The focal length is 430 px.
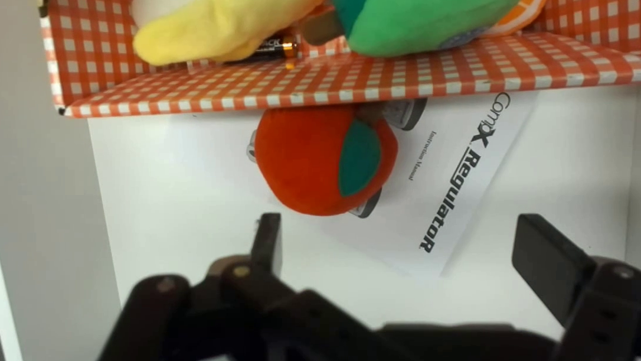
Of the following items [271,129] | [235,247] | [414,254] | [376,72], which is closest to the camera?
[376,72]

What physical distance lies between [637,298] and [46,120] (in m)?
0.330

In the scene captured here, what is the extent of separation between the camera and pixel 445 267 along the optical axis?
0.978 feet

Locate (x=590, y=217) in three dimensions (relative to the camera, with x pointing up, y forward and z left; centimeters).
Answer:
(-2.3, 27.0, -16.6)

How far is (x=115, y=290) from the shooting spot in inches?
14.08

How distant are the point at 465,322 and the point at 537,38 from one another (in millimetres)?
192

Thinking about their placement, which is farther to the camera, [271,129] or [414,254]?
[414,254]

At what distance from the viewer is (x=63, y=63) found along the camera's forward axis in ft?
0.665

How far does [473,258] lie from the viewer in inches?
11.50

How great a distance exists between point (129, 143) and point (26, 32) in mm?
96

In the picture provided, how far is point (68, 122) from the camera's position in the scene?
1.019 ft

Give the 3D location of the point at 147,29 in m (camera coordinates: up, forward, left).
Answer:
(0.075, 0.212, 0.086)

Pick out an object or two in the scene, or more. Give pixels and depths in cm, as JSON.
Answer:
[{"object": "red plush toy", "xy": [311, 159], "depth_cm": 21.8}, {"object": "green plush toy", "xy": [440, 6], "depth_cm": 16.3}, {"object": "dark cylinder", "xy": [272, 47], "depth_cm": 25.9}, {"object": "yellow plush toy", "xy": [239, 0], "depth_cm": 21.2}, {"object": "toy basket", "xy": [369, 80], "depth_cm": 18.4}, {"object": "orange slice toy", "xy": [529, 6], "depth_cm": 21.5}]

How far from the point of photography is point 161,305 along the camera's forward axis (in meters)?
0.100

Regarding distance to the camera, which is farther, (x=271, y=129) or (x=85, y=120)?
(x=85, y=120)

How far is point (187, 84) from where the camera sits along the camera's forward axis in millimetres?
214

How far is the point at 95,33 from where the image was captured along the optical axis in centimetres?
21.9

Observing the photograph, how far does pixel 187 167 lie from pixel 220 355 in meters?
0.222
